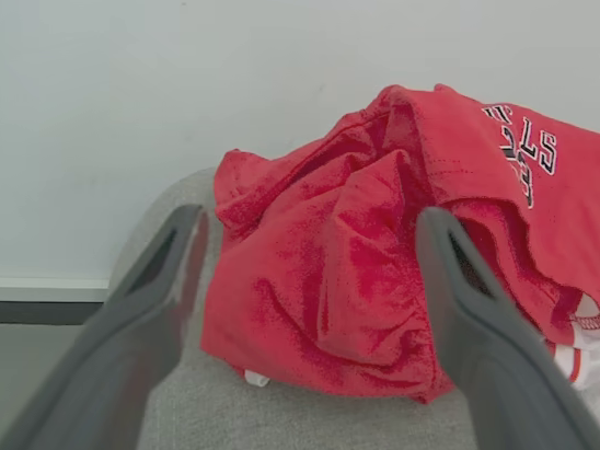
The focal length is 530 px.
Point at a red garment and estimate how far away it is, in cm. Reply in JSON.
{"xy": [316, 324], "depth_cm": 22.1}
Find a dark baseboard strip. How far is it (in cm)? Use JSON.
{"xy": [30, 313], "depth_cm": 62.5}
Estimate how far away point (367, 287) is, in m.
0.207
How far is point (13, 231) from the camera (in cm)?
56.2
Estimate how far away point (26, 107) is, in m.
0.488
